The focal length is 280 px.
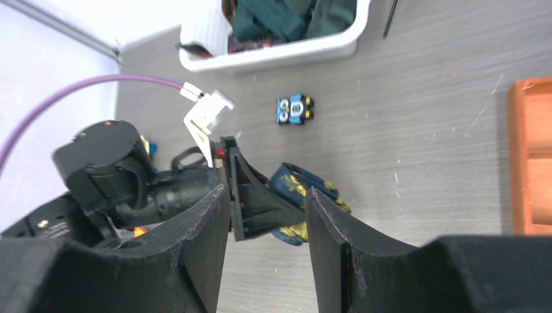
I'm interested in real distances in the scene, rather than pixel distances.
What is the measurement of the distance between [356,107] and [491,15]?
8.84 inches

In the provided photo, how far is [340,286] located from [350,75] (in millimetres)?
466

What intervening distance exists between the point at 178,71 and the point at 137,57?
193 millimetres

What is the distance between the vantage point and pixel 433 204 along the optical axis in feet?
1.308

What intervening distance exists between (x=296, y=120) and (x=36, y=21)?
73.6cm

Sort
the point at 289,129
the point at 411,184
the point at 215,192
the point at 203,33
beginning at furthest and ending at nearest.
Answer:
the point at 203,33, the point at 289,129, the point at 411,184, the point at 215,192

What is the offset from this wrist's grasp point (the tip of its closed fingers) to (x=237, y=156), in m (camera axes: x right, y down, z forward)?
(-0.031, -0.021, 0.127)

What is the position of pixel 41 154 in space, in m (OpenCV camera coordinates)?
(-0.579, -0.015, 0.697)

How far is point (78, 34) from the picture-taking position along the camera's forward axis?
0.782m

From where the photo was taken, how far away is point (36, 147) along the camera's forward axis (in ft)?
2.260

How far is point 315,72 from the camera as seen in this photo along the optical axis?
0.521m

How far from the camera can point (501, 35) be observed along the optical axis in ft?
1.289

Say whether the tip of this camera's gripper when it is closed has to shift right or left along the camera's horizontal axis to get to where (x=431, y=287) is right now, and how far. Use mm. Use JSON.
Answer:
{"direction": "right", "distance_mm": 25}

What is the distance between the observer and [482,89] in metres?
0.394

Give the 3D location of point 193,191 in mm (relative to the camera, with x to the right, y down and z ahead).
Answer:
(-81, 32, 286)

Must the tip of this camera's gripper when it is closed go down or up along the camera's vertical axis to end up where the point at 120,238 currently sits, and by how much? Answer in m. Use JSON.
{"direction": "down", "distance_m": 0.059}

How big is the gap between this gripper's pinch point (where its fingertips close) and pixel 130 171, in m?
0.153

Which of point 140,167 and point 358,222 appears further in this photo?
point 140,167

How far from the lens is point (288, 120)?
1.692ft

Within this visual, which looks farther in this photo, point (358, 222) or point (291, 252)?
point (291, 252)

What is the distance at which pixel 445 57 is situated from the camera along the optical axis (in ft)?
1.386

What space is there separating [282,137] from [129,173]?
326 millimetres

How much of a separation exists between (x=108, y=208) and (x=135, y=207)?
0.023 meters

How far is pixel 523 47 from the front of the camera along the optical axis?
379mm

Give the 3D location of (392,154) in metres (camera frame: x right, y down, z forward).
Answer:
(0.187, -0.008, 0.436)

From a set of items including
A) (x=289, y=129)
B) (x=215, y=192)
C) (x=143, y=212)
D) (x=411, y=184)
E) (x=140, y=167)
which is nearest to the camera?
(x=215, y=192)

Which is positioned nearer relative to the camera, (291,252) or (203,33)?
(291,252)
